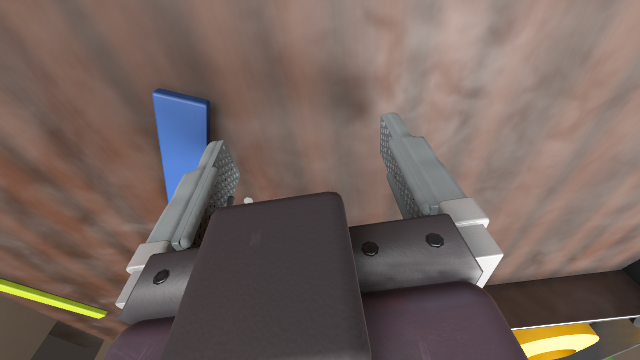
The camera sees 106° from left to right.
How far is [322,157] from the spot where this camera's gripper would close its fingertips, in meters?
0.042

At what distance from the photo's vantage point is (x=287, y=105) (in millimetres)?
166

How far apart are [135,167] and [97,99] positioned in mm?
55

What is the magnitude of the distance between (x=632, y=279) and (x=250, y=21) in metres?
0.572

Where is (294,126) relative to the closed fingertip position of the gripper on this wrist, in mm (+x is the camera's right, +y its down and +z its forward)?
(-9, -17, 21)

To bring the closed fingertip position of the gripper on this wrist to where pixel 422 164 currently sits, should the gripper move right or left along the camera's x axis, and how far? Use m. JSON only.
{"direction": "right", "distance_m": 0.053}

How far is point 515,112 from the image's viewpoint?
0.179 meters

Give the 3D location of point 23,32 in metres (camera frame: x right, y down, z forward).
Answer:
(-0.159, -0.079, 0.131)

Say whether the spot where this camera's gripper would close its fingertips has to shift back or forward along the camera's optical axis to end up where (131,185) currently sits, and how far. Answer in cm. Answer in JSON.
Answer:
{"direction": "forward", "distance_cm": 4.9}

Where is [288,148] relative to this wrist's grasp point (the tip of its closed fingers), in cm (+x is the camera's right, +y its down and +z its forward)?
(-1.5, -0.3, 3.3)

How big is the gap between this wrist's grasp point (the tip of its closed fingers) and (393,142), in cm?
5.7

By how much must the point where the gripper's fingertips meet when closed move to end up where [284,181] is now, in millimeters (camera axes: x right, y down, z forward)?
(-21, 23, 55)

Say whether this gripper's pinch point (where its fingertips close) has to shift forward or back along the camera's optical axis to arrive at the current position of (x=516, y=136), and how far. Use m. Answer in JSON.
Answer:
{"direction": "forward", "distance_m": 0.037}

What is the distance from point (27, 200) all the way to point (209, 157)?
206 mm

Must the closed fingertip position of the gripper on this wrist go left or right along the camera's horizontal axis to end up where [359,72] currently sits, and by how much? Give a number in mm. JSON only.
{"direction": "right", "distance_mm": 34}

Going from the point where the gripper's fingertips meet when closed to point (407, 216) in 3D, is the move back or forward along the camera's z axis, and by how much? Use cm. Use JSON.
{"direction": "back", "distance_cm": 4.2}

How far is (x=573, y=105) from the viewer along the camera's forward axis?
7.00 inches

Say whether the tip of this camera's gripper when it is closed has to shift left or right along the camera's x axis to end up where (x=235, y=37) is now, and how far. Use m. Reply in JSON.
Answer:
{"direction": "left", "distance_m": 0.038}

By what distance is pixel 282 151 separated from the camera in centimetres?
19.1

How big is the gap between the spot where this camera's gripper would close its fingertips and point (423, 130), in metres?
0.093
